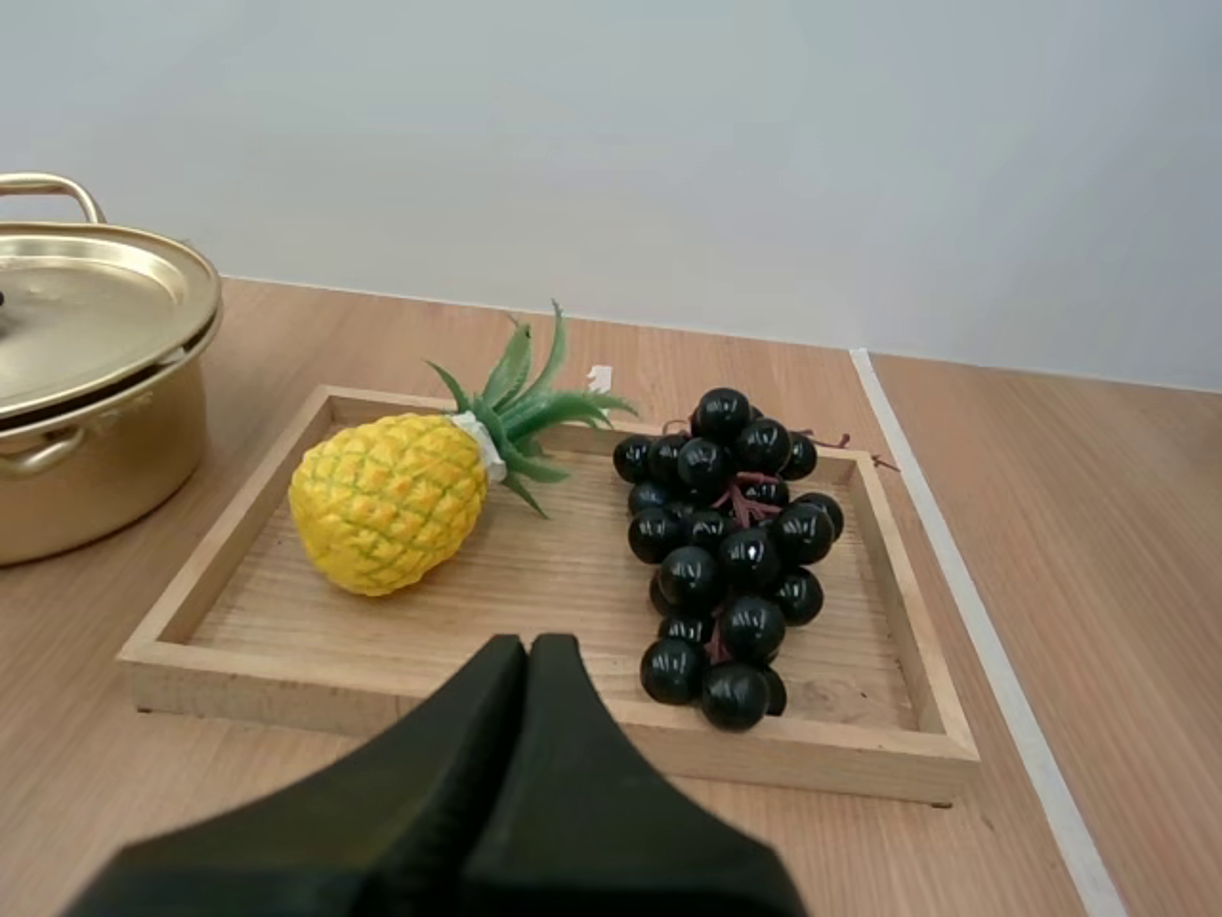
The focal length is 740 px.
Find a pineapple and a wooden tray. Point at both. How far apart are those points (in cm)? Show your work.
Pineapple: pixel (388, 495), depth ≈ 23.7 cm
Wooden tray: pixel (249, 639), depth ≈ 24.9 cm
Offset in the image plane ≈ 7.1 cm
Depth offset = 24.9 - 23.7 = 1.2 cm
Distance = √(offset in the image plane² + depth offset²) = √(7.1² + 1.2²) = 7.2 cm
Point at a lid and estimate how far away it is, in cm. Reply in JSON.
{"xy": [104, 297], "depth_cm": 29.7}
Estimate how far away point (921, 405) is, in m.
0.44
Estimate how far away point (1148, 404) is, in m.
0.48
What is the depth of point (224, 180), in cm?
44.1
